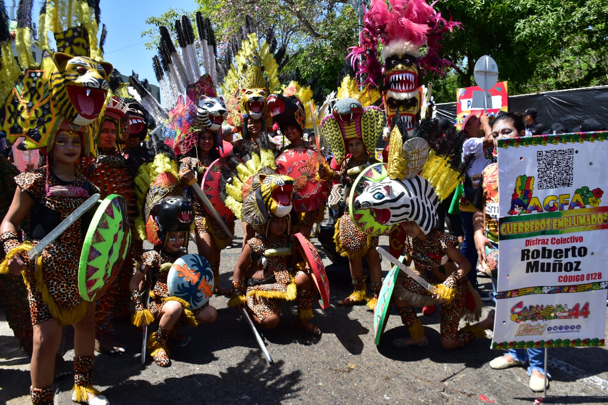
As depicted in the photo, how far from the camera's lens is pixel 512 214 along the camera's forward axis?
2.49 metres

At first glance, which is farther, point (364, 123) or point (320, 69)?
point (320, 69)

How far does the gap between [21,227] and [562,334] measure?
3764 millimetres

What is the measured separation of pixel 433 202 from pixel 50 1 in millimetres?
2879

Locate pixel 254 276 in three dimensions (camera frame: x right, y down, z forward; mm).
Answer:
(-479, 713, 4047)

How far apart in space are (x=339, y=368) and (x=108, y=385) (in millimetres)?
1582

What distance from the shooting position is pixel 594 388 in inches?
105

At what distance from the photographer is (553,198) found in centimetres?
251

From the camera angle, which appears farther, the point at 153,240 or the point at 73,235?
the point at 153,240

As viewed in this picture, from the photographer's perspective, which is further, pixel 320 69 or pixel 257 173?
pixel 320 69

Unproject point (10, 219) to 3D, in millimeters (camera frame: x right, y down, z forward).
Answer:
(-1674, 100, 2412)

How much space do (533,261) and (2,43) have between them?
3649mm

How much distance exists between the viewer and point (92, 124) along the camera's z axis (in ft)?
8.92

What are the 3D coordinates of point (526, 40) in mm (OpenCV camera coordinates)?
(4768, -3491, 9070)

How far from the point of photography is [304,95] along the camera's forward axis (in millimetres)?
6133

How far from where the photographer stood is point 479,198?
3.08m

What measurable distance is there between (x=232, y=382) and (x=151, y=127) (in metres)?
3.51

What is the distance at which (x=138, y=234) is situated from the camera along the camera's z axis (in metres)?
3.63

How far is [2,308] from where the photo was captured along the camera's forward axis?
4.41 m

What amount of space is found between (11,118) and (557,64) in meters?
13.9

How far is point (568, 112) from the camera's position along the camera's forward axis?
27.8ft

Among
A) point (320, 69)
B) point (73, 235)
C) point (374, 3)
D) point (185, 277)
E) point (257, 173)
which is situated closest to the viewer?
point (73, 235)

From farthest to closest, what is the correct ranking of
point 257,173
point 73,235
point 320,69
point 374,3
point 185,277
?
point 320,69, point 374,3, point 257,173, point 185,277, point 73,235
